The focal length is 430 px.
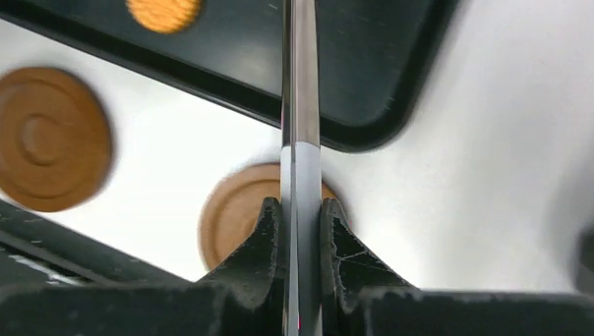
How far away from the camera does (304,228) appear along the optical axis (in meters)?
0.111

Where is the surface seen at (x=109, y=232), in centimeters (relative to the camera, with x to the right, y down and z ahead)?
(-14.5, 5.0, 33.4)

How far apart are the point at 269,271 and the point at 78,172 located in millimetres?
284

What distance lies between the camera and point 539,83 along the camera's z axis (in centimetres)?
26.1

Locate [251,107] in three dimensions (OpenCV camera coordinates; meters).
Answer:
(-0.029, -0.039, 0.276)

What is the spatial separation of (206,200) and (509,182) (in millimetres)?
211

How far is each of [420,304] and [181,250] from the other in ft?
1.024

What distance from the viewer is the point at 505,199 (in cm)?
27.7

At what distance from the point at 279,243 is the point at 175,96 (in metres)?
0.232

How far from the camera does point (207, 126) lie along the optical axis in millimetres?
306

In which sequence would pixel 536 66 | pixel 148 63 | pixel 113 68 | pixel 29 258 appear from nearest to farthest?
pixel 536 66, pixel 148 63, pixel 113 68, pixel 29 258

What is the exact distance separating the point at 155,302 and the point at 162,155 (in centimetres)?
29.5

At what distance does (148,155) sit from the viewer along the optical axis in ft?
1.042

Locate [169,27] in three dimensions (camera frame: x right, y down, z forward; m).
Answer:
(-0.086, -0.095, 0.287)

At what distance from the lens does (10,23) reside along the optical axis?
0.293 metres

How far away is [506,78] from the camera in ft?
0.867

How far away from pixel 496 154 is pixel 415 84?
7.4 cm

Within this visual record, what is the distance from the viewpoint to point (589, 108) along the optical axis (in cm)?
25.8

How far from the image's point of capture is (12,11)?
30.2 cm

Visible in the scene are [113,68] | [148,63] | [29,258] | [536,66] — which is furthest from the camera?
[29,258]

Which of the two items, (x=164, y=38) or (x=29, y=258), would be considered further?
(x=29, y=258)

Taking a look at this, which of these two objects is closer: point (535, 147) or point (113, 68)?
point (535, 147)
